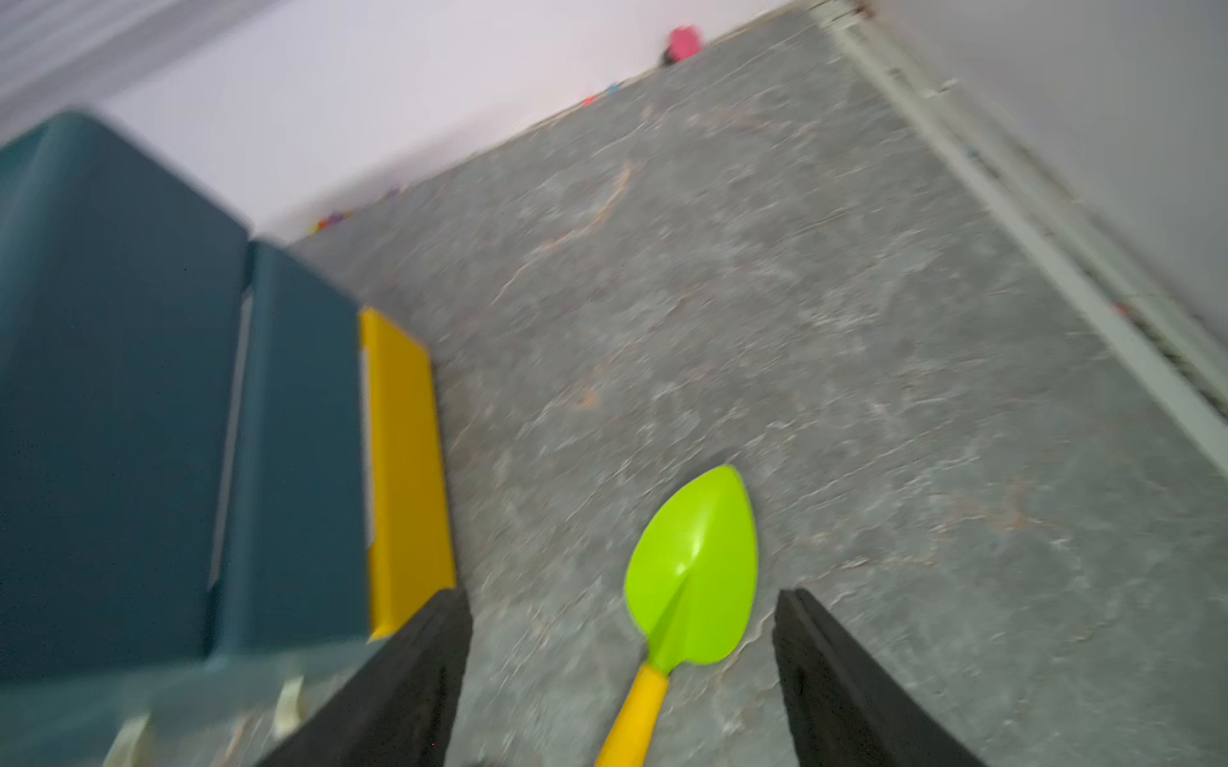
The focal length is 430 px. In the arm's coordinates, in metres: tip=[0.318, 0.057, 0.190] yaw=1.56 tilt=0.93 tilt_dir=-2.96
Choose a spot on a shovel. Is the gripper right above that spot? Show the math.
Shovel: pixel (692, 565)
Spot straight below the gripper: (693, 604)
Error right in the picture: about 0.002 m
Error up in the picture: about 0.020 m
Picture right, in the arm's axes = (cos(yaw), sin(yaw)) = (cos(1.56), sin(1.56)) = (0.011, 1.000)
Picture up, in the arm's axes = (-sin(yaw), cos(yaw)) = (-1.000, 0.011)
Move = error right * picture right + error up * picture up = 0.002 * (0.011, 1.000) + 0.020 * (-1.000, 0.011) = (-0.020, 0.002) m
Goal = tip + move = (0.318, 0.057) + (-0.020, 0.002) = (0.298, 0.059) m
Length of the move = sqrt((-0.020)^2 + 0.002^2) = 0.02010 m
Lined up (within 0.02 m)? 0.02010 >= 0.02, so no
